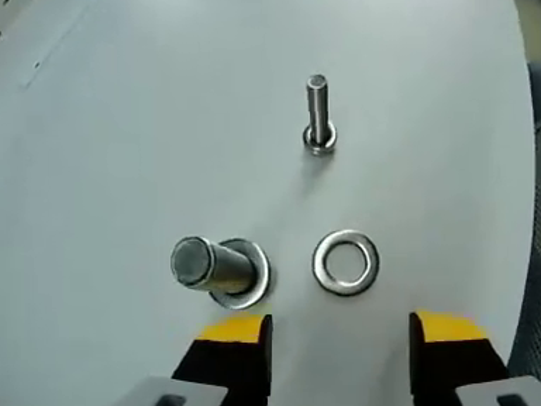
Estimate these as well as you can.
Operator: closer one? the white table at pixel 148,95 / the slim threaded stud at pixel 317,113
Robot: The slim threaded stud.
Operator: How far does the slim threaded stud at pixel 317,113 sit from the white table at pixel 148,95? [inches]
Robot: Roughly 6in.
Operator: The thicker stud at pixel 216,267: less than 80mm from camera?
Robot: No.
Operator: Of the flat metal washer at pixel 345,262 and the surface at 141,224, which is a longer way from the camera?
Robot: The surface at 141,224.
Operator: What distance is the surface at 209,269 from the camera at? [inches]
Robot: Roughly 4in.
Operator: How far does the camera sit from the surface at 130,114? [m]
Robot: Roughly 0.22m.
